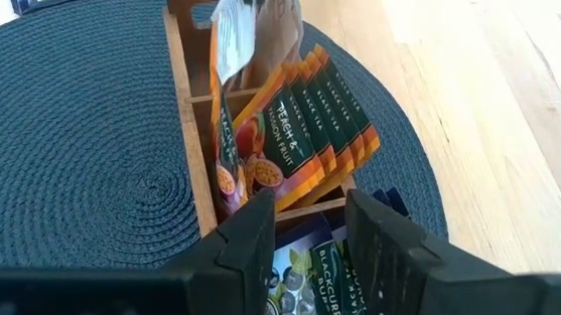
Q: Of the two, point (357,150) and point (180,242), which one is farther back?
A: Point (180,242)
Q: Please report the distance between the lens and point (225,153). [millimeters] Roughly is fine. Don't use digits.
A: One hundred fifty-nine millimetres
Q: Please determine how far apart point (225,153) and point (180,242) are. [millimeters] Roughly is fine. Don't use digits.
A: Seventy-one millimetres
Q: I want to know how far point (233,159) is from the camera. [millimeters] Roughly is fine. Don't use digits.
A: One hundred fifty-six millimetres
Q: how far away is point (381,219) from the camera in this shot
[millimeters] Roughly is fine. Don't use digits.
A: Eighty-one millimetres
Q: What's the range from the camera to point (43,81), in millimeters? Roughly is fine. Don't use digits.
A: Two hundred forty-one millimetres
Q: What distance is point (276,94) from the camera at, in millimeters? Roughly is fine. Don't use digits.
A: One hundred seventy-three millimetres
